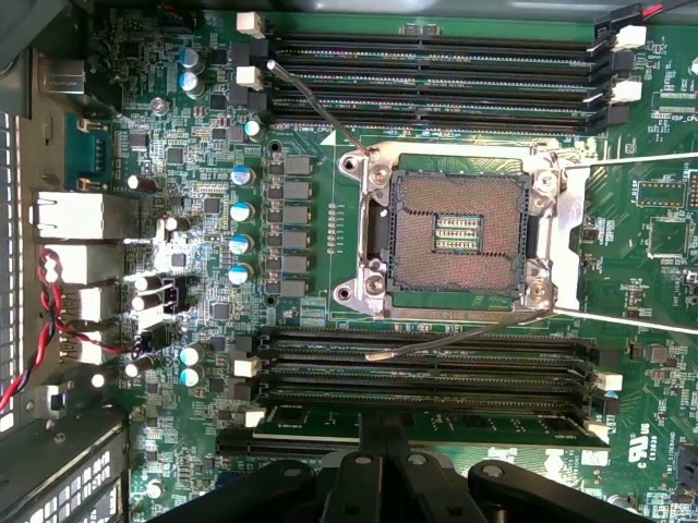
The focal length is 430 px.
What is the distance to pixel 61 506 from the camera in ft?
0.49

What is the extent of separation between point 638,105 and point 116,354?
0.818 ft

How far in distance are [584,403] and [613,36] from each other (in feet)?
0.49

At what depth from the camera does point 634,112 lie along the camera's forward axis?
181mm

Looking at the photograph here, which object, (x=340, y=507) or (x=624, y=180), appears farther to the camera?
(x=624, y=180)

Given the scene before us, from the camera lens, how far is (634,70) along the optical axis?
0.18 m

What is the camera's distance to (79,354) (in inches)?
6.88

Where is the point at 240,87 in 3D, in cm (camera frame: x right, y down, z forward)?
(-4.4, -7.3, 17.3)

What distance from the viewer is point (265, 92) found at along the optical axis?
0.17m

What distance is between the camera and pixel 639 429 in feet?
0.62

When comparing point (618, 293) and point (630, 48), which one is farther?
point (618, 293)

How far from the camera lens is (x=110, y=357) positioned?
18.2 centimetres

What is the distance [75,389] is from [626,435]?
0.786ft

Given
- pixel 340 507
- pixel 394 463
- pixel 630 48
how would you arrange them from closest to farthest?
pixel 340 507 < pixel 394 463 < pixel 630 48

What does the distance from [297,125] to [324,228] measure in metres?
0.04

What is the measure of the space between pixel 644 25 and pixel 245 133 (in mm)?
173

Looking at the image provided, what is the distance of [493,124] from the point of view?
0.594 ft

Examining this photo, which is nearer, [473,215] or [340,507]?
[340,507]

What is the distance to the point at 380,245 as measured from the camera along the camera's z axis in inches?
7.27

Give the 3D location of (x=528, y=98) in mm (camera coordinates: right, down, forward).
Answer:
(76, -71, 179)

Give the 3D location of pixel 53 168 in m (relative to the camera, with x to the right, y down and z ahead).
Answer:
(-0.115, -0.038, 0.166)

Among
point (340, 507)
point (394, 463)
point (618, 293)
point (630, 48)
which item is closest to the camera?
point (340, 507)

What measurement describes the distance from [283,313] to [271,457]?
2.48 inches
